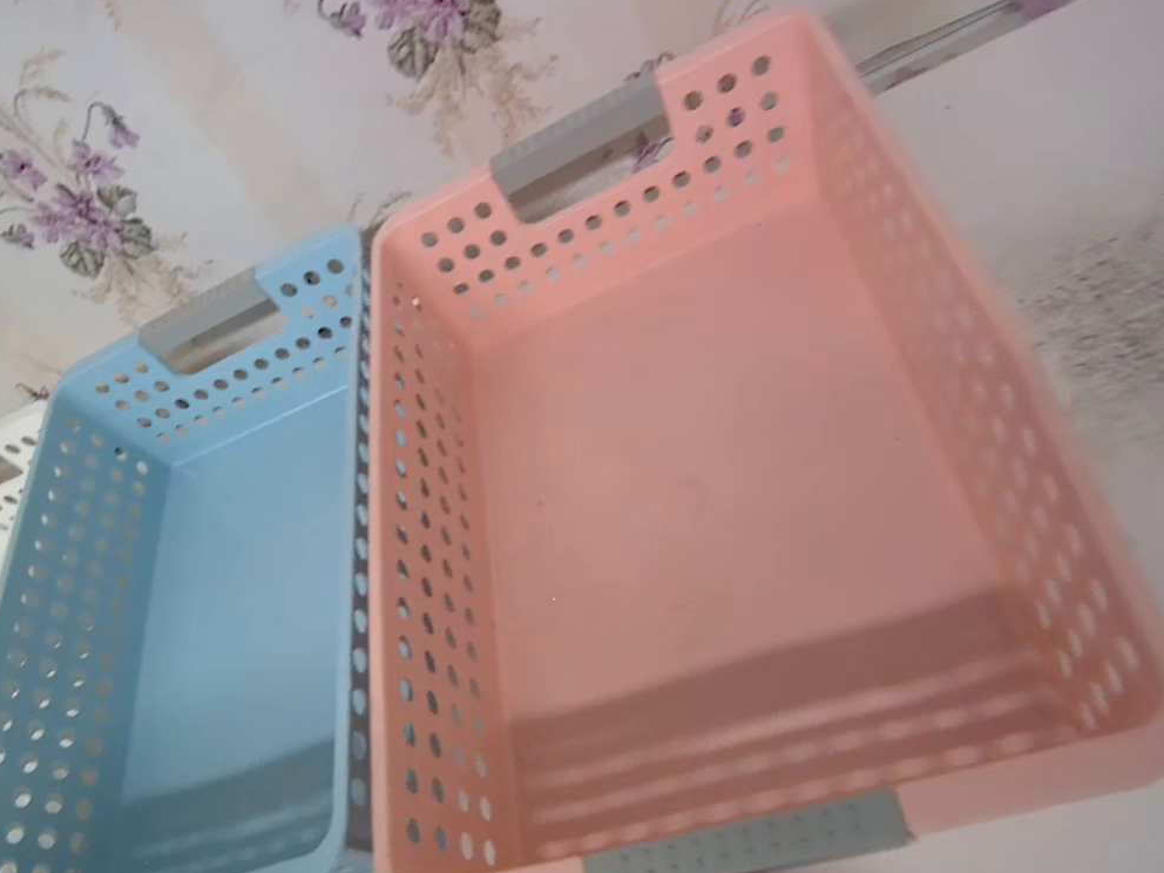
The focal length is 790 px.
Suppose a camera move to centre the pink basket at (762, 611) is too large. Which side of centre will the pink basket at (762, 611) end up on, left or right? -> Left.
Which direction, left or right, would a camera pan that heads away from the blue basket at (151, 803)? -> Right.
